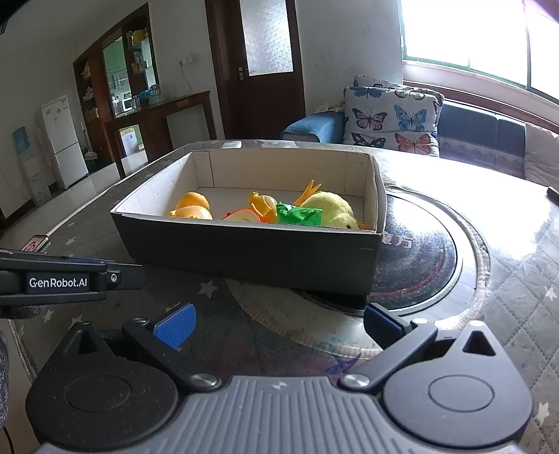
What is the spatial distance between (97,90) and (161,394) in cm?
472.2

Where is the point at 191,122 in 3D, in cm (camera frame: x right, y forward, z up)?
(-92.9, 244.8, 127.1)

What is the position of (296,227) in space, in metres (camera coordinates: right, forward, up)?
(0.013, 0.196, 0.010)

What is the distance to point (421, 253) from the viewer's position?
0.264m

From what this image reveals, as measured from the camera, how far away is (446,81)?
1.645m

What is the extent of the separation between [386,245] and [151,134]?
10.110ft

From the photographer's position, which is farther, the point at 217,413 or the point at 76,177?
the point at 76,177

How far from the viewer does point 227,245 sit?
0.222m

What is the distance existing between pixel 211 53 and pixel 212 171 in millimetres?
2322

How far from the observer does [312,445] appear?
0.036 metres

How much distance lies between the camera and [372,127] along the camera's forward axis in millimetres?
1410

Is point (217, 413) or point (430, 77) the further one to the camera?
point (430, 77)

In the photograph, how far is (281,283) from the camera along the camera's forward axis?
237mm

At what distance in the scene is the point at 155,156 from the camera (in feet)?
9.249

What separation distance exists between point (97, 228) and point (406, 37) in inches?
109.94

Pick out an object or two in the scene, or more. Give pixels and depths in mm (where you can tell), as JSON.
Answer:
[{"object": "phone", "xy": [35, 242]}, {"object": "dark cardboard box", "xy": [251, 255], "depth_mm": 223}, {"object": "round black glass turntable", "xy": [419, 258]}, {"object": "yellow plush chick", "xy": [332, 209], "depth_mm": 240}]

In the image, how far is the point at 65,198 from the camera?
8.961ft

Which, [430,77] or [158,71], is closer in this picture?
[430,77]
